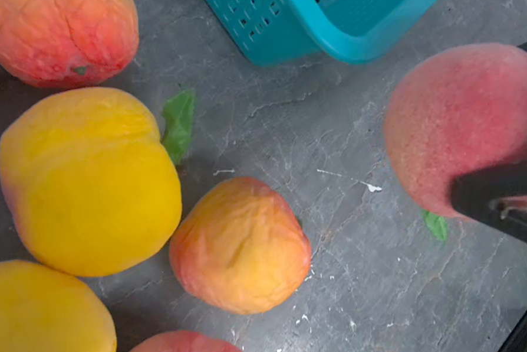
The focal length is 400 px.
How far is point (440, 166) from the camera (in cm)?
16.2
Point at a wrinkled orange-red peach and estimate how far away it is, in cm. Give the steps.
Location: (239, 244)
Opposite edges: (195, 205), (287, 297)
Apparent size = sqrt((287 - 195)^2 + (297 - 205)^2) = 130 px
Physical size: about 6.6 cm
Depth = focal length * physical size / apparent size = 400 * 6.6 / 130 = 20.3 cm
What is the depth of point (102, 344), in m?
0.157
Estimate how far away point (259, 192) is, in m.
0.207
